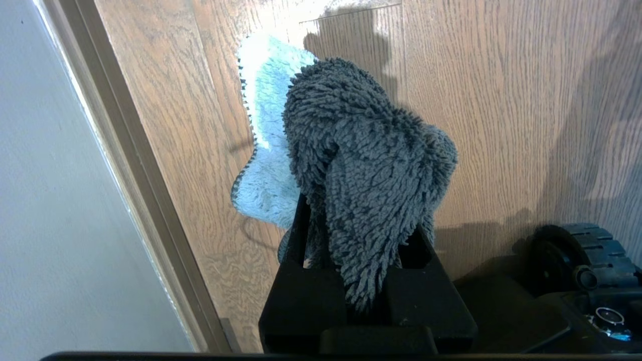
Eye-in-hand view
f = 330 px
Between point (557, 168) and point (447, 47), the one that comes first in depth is point (447, 47).
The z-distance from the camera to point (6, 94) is 0.327 m.
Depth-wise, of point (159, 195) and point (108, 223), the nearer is point (108, 223).
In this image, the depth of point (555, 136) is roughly 0.487 m.
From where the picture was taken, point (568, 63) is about 0.444 m away.
